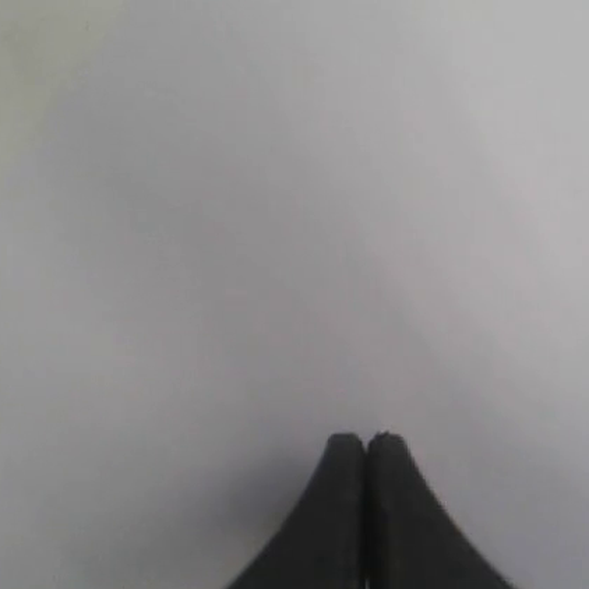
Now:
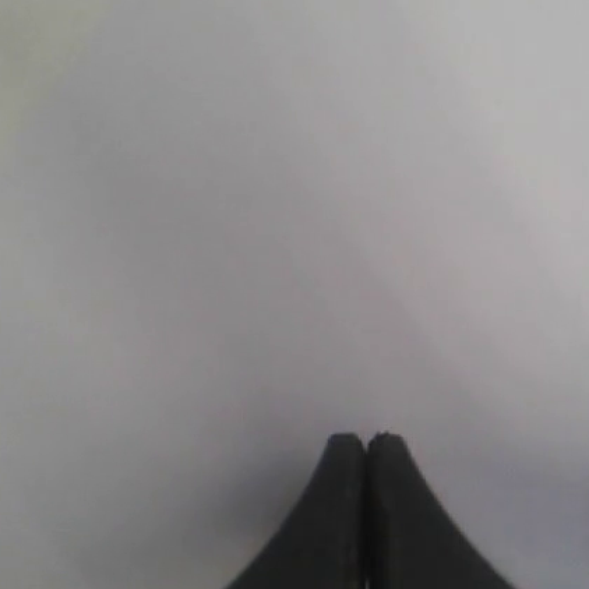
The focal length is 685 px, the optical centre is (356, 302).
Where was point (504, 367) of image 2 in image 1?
[509, 374]
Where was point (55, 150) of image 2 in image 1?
[66, 158]
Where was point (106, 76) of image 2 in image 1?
[117, 84]
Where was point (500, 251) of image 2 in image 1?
[505, 259]
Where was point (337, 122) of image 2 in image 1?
[344, 130]
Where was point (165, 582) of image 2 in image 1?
[173, 588]
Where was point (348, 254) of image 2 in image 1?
[355, 261]
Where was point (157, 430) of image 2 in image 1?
[165, 436]
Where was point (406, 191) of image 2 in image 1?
[413, 199]
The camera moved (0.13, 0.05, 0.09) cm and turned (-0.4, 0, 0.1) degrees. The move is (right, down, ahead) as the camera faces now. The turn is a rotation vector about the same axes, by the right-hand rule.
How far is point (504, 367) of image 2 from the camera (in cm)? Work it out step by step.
In image 1: (509, 374)
Lens distortion: small
With the camera's turn undone = (509, 374) rotated by (0.4, 0, -0.1) degrees = (509, 369)
Disparity in x = 509 − 504 = 5 px, too small to triangulate
Estimated depth ≈ 14.4 cm
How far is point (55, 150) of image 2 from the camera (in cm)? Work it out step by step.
In image 1: (66, 158)
Lens distortion: small
With the camera's turn undone = (66, 158) rotated by (0.4, 0, -0.1) degrees = (65, 154)
Disparity in x = 65 − 55 = 10 px
Pixels from centre = 65 − 356 = -291 px
Depth = (focal length × move right − pixels from centre × move ahead) / disparity = (685 × 0.13 − (-291) × 0.09) / 10 = (89.05 − (-26.19)) / 10 = 115.24 / 10 = 11.5 cm
